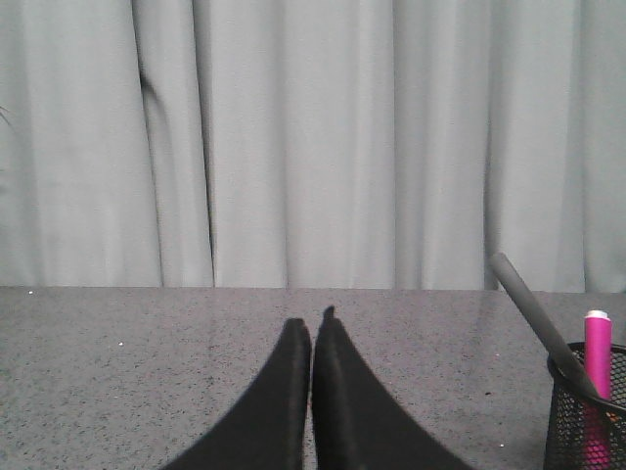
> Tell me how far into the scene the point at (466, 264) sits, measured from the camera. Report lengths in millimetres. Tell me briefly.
From the viewpoint of this photo, the point at (466, 264) is 714 mm away.
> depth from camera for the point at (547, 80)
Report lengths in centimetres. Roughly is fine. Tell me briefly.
The range from the camera to the point at (547, 80) is 66 cm.
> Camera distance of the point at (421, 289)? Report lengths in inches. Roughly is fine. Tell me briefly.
The point at (421, 289) lies at roughly 28 in from the camera.
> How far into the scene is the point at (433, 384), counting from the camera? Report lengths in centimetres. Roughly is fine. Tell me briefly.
Looking through the camera, the point at (433, 384) is about 46 cm away.
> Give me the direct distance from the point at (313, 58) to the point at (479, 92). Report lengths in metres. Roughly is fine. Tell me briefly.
The point at (313, 58) and the point at (479, 92) sit about 0.23 m from each other.
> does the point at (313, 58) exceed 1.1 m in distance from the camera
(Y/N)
N
